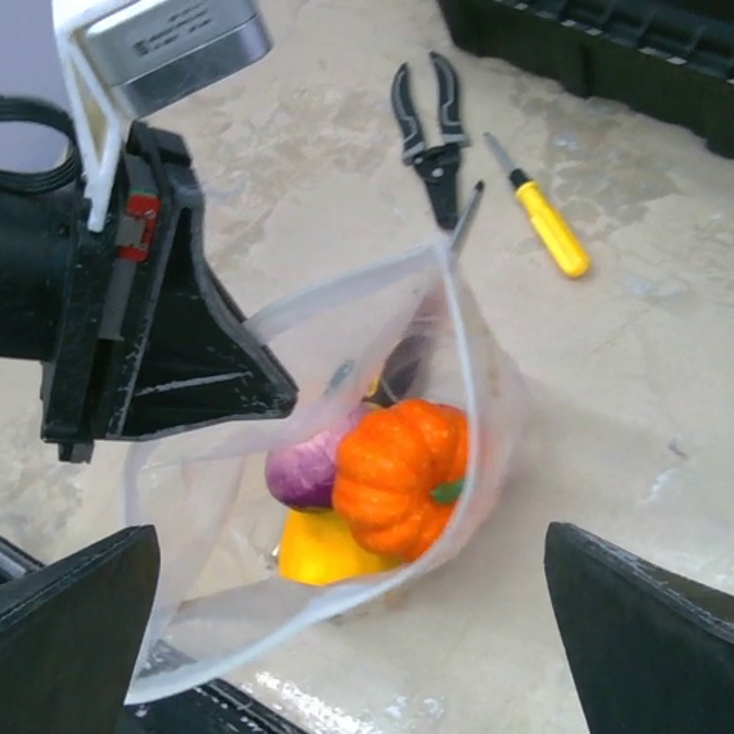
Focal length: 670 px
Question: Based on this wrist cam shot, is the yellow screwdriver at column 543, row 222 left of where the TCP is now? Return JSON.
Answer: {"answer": false}

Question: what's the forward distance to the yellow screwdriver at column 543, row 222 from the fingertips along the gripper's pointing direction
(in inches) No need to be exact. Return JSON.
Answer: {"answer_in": 13}

